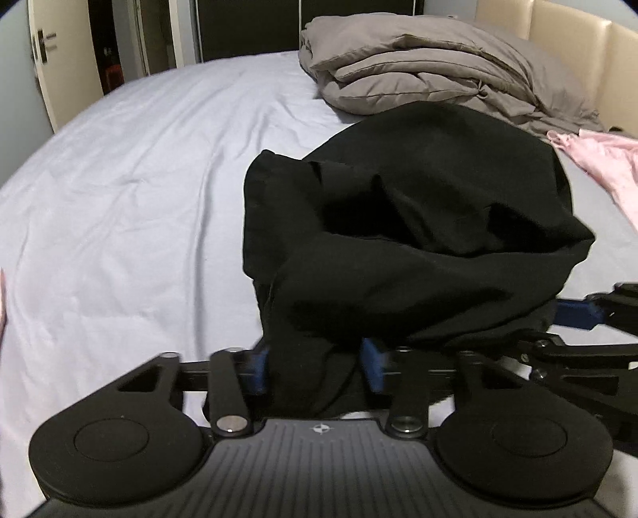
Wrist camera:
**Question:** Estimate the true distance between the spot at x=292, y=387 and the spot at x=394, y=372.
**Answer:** 5.4 centimetres

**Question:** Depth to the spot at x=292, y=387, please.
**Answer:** 12.6 centimetres

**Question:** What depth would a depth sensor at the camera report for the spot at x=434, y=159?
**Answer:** 18.0 centimetres

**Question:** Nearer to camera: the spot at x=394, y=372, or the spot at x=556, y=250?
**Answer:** the spot at x=394, y=372

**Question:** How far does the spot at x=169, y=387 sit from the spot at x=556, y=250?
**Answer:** 21.6 centimetres

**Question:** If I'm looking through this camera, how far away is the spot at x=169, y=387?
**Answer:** 7.2 centimetres

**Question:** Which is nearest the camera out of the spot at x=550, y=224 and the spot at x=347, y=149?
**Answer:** the spot at x=550, y=224

